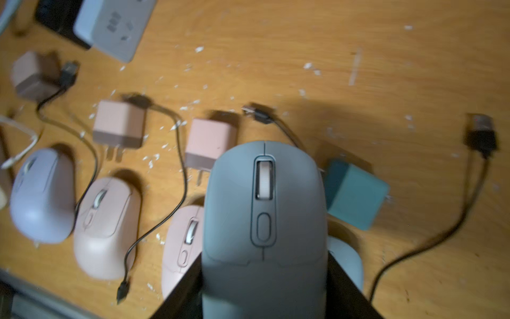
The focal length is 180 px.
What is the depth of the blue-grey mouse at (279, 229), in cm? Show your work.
True span ≈ 4.7 cm
Endpoints: (204, 230), (326, 229)
Apparent span = √((326 − 204)² + (230 − 229)²) = 122 px
Distance from the camera = focal length × true span / apparent span = 180 × 4.7 / 122 = 6.9 cm
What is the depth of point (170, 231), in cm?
17.0
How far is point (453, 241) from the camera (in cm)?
14.4
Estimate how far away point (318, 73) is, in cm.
16.8
